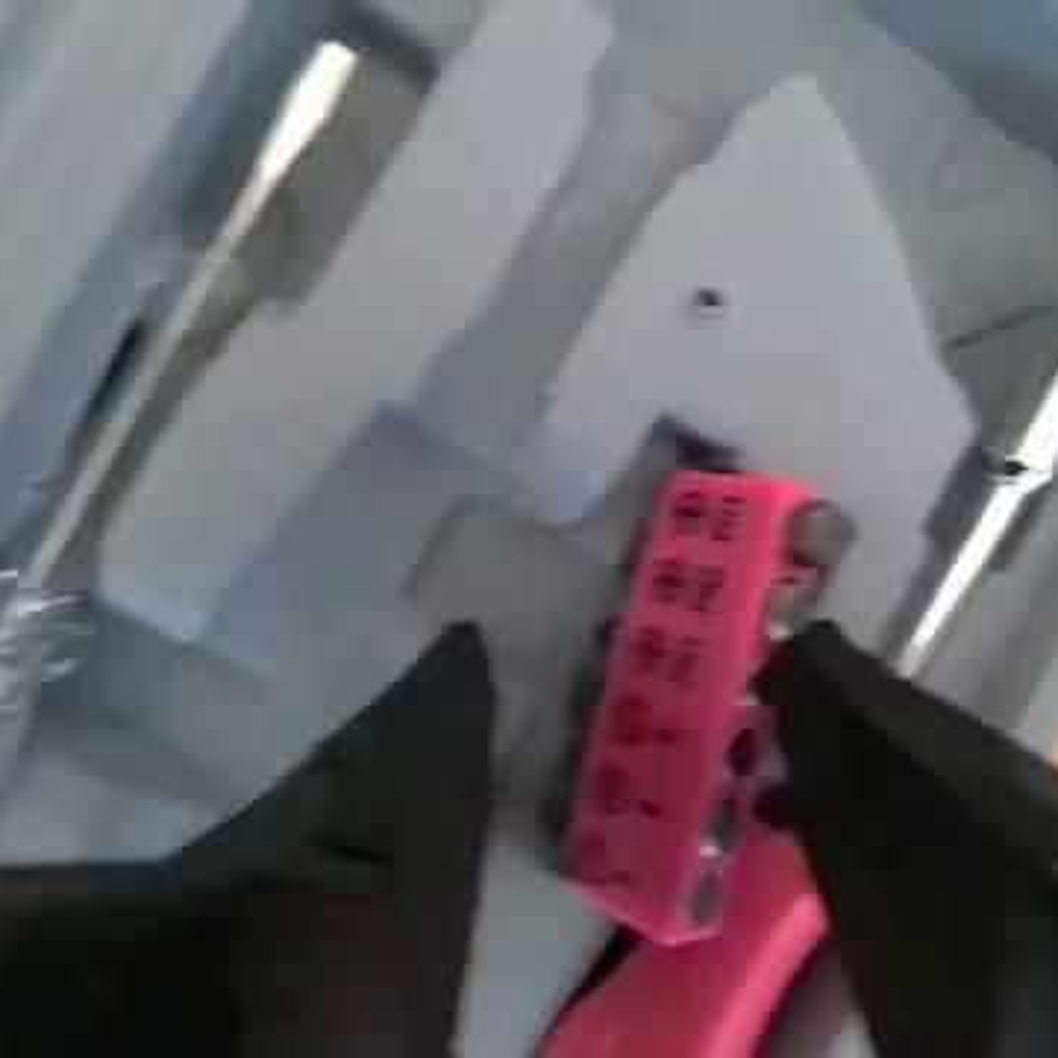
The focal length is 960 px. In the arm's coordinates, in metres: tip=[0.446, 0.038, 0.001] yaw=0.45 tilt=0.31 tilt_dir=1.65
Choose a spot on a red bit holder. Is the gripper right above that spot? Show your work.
Red bit holder: at (745, 542)
Spot straight below the gripper: (649, 694)
Error right in the image ~ 0.010 m
Error up in the image ~ 0.018 m
Image right, in the arm's axes = (cos(yaw), sin(yaw)) = (cos(0.45), sin(0.45)) = (0.900, 0.435)
Image up, in the arm's axes = (-sin(yaw), cos(yaw)) = (-0.435, 0.900)
Move = error right * image right + error up * image up = 0.010 * (0.900, 0.435) + 0.018 * (-0.435, 0.900) = (0.001, 0.021) m
New position = tip + move = (0.446, 0.038) + (0.001, 0.021) = (0.447, 0.059) m
Distance to move = sqrt(0.001**2 + 0.021**2) = 0.021 m
Lined up (within 0.02 m)? 0.021 >= 0.02, so no
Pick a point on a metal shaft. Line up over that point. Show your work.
Metal shaft: at (1033, 451)
Spot straight below the gripper: (649, 694)
Error right in the image ~ 0.054 m
Error up in the image ~ 0.028 m
Image right, in the arm's axes = (cos(yaw), sin(yaw)) = (cos(0.45), sin(0.45)) = (0.900, 0.435)
Image up, in the arm's axes = (-sin(yaw), cos(yaw)) = (-0.435, 0.900)
Move = error right * image right + error up * image up = 0.054 * (0.900, 0.435) + 0.028 * (-0.435, 0.900) = (0.036, 0.049) m
New position = tip + move = (0.446, 0.038) + (0.036, 0.049) = (0.482, 0.087) m
Distance to move = sqrt(0.036**2 + 0.049**2) = 0.061 m
Lined up before the move (within 0.02 m)? 0.061 >= 0.02, so no
